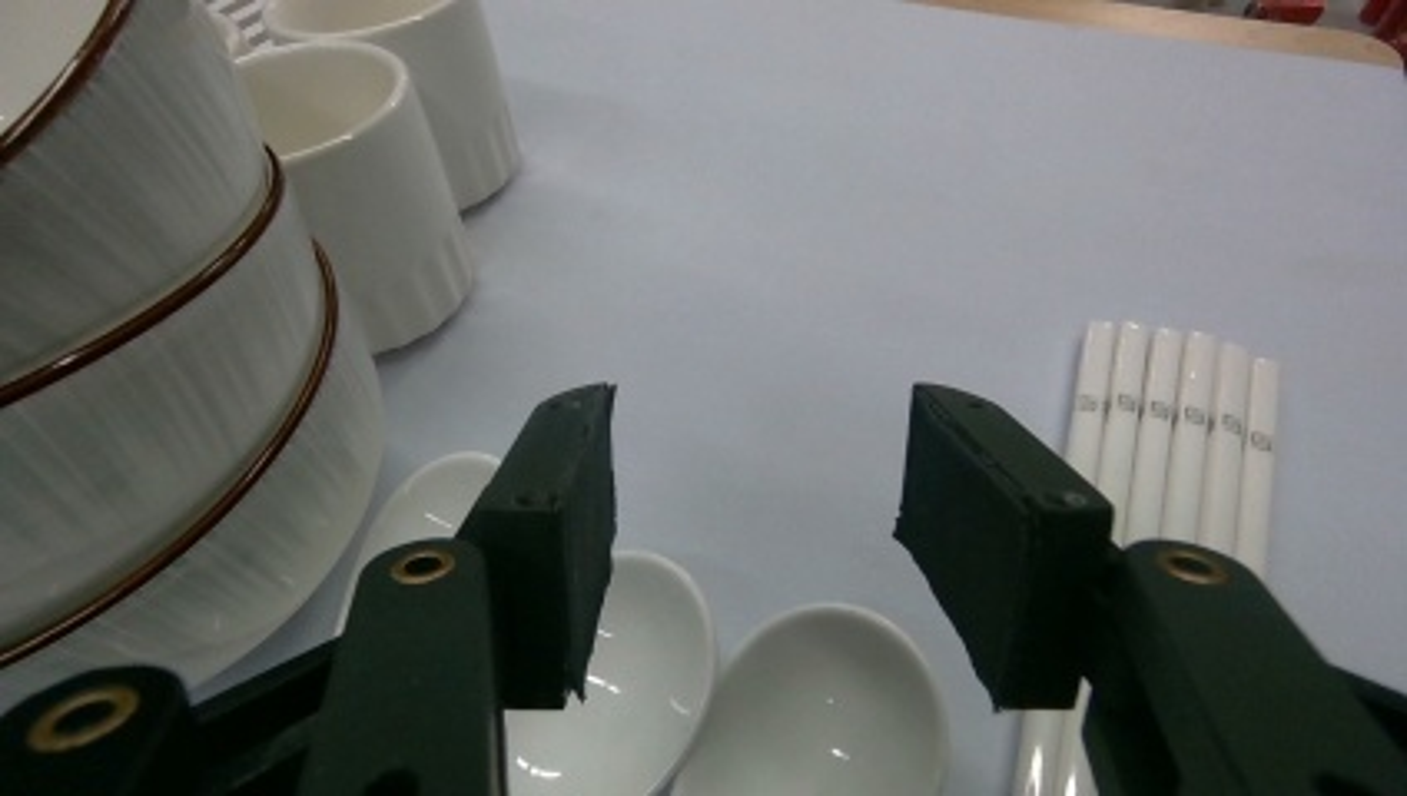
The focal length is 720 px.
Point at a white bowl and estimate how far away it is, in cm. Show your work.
Location: (824, 724)
Edges: (718, 699), (937, 699)
Apparent span = 937 - 718 = 219 px
Actual span ~ 4.0 cm
Distance = focal length * actual span / apparent span = 720 * 4.0 / 219 = 13.2 cm
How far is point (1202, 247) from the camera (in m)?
0.225
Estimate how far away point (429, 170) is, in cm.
19.7
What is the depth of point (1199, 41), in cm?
30.4
